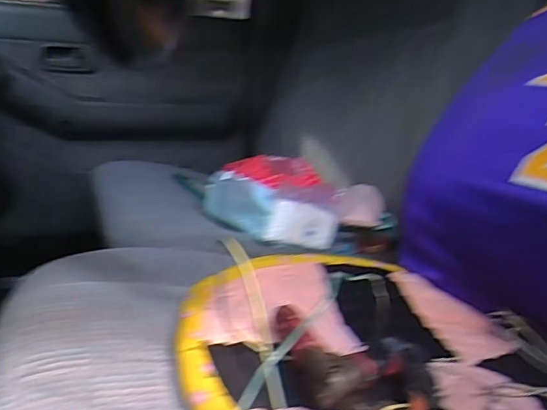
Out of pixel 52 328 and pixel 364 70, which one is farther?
pixel 364 70

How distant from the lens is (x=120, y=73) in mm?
1256

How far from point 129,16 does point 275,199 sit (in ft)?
2.69

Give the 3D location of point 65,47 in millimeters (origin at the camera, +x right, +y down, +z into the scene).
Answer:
(-491, -371, 1178)

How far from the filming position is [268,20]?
1.31m

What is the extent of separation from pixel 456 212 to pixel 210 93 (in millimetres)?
934

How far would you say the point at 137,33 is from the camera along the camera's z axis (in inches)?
48.89

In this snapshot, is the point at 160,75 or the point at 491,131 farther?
the point at 160,75

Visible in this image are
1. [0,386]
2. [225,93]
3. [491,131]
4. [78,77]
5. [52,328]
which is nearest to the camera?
[0,386]

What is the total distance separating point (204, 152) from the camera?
4.485 ft

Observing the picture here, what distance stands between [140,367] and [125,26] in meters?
1.10

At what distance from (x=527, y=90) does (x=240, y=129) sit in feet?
3.04

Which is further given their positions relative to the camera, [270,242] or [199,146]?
[199,146]

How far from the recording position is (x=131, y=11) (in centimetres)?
121.9

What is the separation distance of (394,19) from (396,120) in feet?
0.66

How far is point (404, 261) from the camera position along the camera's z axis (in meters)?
0.63

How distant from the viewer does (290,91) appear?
1234 millimetres

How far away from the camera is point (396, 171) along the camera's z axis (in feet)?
2.74

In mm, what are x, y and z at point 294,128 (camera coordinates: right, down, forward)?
(50, -182, 1191)

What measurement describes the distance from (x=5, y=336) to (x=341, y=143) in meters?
0.77

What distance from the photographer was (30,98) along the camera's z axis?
3.845 ft

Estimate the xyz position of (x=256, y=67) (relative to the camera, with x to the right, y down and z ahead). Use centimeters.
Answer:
(-4.6, -37.4, 135.6)

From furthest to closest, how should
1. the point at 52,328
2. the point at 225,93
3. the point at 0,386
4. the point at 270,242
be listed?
the point at 225,93
the point at 270,242
the point at 52,328
the point at 0,386
